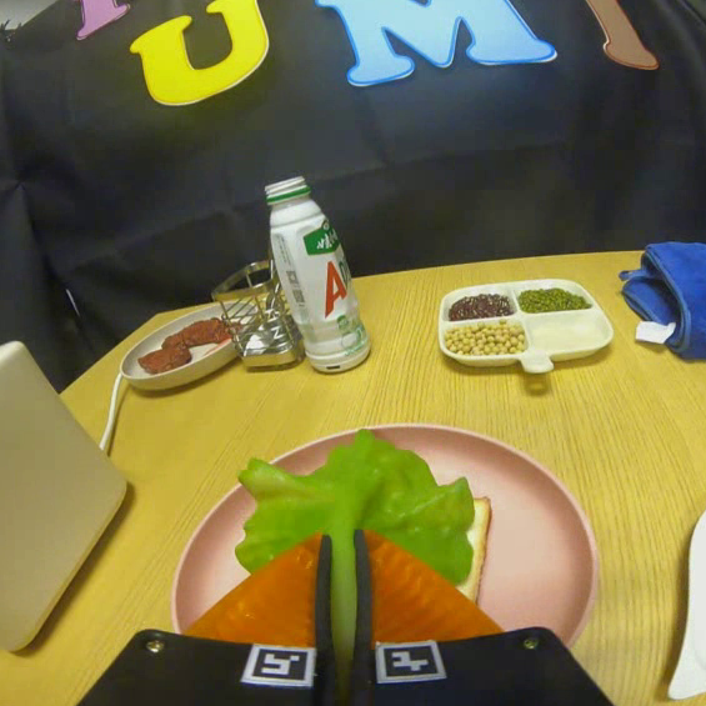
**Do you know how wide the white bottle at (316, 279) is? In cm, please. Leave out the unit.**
6.4

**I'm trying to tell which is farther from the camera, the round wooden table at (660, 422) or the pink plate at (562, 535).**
round wooden table

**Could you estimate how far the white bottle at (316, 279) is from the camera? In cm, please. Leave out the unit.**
34.7

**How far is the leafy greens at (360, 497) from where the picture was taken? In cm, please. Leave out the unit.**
15.9

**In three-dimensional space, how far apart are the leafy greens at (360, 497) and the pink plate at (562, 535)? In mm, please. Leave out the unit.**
102

